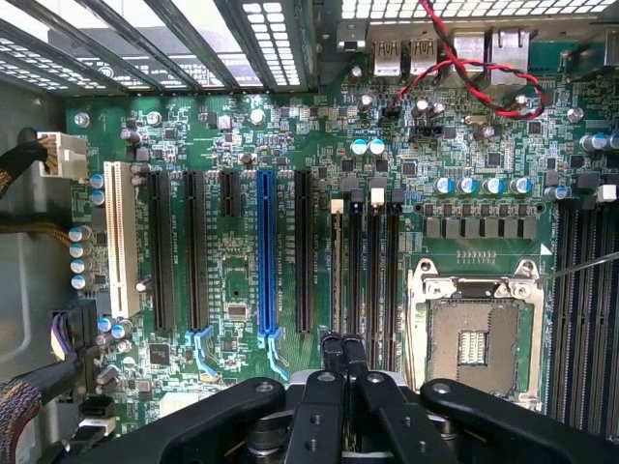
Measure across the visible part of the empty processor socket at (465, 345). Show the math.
Actual size ≈ 4.7 cm
Edge pixels: (430, 344), (515, 347)
Size in the image = sqrt((515 - 430)^2 + (347 - 344)^2) = 85 px
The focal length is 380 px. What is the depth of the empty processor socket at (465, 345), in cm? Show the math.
Depth = focal length * actual size / size in the image = 380 * 4.7 / 85 = 21.0 cm
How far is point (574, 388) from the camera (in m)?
0.211
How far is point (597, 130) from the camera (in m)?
0.201
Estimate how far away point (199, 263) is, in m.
0.215
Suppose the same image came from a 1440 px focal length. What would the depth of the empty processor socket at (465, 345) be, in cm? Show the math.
Depth = focal length * actual size / size in the image = 1440 * 4.7 / 85 = 79.6 cm
